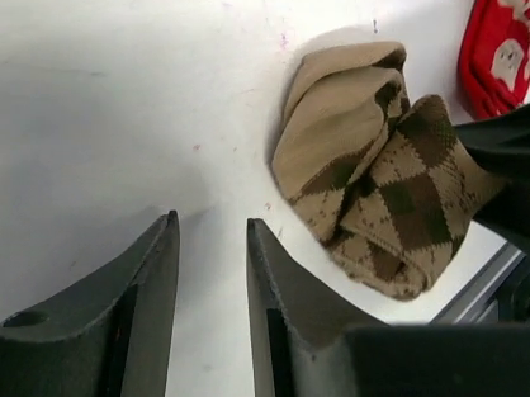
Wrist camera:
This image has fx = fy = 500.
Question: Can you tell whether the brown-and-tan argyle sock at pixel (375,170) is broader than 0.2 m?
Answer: no

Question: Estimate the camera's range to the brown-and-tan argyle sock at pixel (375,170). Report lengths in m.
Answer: The camera is 0.208 m from the brown-and-tan argyle sock at pixel (375,170).

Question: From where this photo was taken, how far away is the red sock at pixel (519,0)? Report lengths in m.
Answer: Somewhere near 0.298 m.

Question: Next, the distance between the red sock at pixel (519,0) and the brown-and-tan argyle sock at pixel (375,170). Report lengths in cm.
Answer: Around 17.8 cm, point to point.

